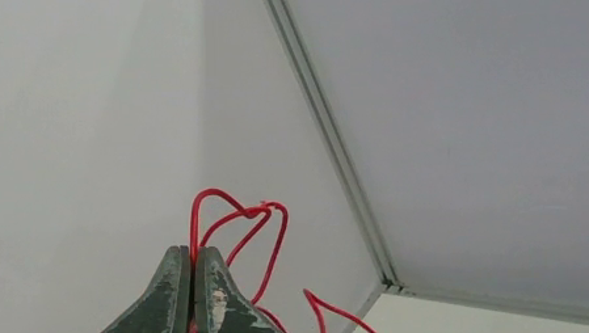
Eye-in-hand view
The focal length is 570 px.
- Depth to point 277,283, please. (in centimetres) Just the number.
= 102.9
- distance camera point 203,207
(in centimetres) Just the number.
= 90.9
- Is point 416,184 nearer to the point the photo was taken from than point 516,92?
= no
